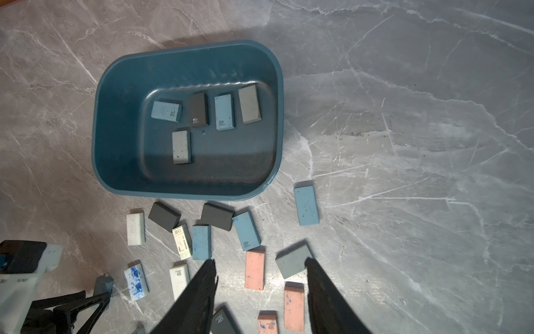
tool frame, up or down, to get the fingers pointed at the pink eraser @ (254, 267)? down
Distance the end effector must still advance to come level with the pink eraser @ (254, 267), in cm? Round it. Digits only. 10
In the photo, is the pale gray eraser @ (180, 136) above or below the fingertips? Above.
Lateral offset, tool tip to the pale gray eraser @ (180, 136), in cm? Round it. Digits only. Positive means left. 12
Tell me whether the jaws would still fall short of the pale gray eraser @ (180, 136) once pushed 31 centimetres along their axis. No.
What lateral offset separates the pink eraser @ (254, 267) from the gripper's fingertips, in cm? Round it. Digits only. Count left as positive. 1
